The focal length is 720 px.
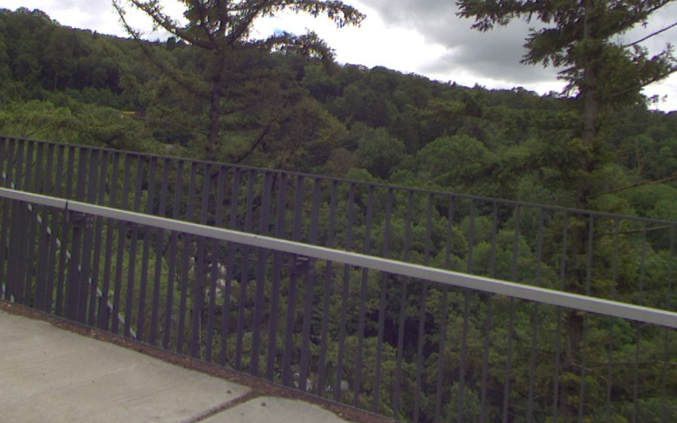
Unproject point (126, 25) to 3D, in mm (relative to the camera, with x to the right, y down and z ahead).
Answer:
(-4114, -3476, 13384)

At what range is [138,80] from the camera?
15.1 metres

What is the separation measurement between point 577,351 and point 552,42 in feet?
15.6

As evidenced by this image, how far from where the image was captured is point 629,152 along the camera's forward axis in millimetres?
10471

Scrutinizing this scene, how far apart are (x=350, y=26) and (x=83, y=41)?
5788 millimetres

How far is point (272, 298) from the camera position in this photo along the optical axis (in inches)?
586

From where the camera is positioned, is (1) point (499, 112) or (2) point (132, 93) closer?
(1) point (499, 112)

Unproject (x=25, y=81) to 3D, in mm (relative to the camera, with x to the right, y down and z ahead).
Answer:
(-7364, -2932, 15974)

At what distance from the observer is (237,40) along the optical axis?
14077mm

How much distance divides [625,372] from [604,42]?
5.13 m

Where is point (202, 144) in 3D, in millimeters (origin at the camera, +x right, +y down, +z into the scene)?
(-3202, -1510, 16553)

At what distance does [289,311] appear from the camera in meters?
14.4

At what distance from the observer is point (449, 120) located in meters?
14.0

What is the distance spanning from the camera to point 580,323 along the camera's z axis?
1067cm

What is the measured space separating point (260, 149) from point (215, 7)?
119 inches

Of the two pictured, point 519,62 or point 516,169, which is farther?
point 519,62

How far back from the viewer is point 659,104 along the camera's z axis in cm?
1371

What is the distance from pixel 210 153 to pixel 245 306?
322cm

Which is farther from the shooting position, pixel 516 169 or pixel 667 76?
pixel 516 169

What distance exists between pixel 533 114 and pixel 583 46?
151 cm

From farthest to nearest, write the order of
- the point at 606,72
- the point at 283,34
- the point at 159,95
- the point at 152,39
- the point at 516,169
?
the point at 159,95, the point at 283,34, the point at 152,39, the point at 516,169, the point at 606,72

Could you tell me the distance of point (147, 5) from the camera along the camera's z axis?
1371cm

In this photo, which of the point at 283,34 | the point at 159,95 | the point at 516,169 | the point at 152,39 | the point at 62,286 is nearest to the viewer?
the point at 516,169
